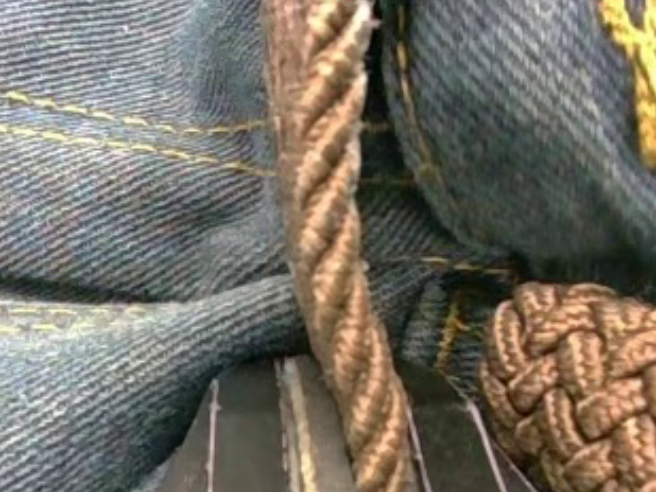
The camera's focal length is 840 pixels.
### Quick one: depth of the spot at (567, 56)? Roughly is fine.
3 inches

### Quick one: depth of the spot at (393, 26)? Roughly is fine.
3 inches

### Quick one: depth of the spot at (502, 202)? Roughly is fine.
3 inches

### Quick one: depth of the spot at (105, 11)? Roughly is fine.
4 inches

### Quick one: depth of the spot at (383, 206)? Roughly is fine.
4 inches

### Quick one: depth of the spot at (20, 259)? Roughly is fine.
4 inches

